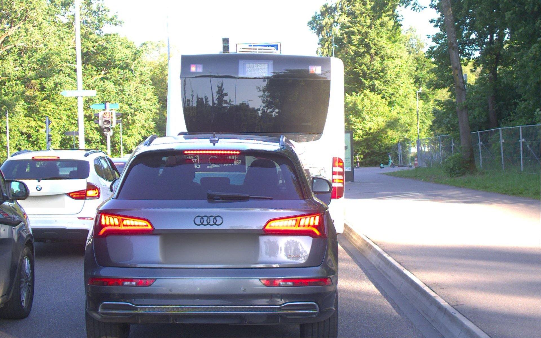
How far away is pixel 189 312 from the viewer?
255 inches

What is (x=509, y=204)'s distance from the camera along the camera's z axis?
22.1 meters

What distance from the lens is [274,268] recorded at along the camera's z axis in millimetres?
6521

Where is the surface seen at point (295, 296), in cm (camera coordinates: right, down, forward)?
(18, 88, 652)

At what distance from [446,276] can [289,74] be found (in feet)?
13.6

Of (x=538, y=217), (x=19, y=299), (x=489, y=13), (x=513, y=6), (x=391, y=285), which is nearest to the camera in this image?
(x=19, y=299)

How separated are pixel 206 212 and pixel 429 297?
11.8 feet

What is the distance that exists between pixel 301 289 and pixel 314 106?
6898mm

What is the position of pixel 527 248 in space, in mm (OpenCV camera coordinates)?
(3444, 1093, 12857)

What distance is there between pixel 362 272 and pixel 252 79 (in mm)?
3086

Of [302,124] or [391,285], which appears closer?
[391,285]

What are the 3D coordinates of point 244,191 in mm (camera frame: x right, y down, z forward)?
(-173, 186, 6964)

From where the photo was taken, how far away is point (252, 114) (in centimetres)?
1328

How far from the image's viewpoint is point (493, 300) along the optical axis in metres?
8.74

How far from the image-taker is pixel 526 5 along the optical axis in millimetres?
39813

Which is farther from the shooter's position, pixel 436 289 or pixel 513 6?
pixel 513 6

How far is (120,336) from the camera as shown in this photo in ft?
23.2

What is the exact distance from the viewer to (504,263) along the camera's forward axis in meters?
11.3

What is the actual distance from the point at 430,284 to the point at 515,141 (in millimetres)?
35933

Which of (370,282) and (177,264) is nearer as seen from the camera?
(177,264)

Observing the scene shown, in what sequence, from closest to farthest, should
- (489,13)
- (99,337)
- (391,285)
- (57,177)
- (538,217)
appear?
(99,337), (391,285), (57,177), (538,217), (489,13)

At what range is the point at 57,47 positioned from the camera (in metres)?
74.2

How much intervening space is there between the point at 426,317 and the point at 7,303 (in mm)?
3790
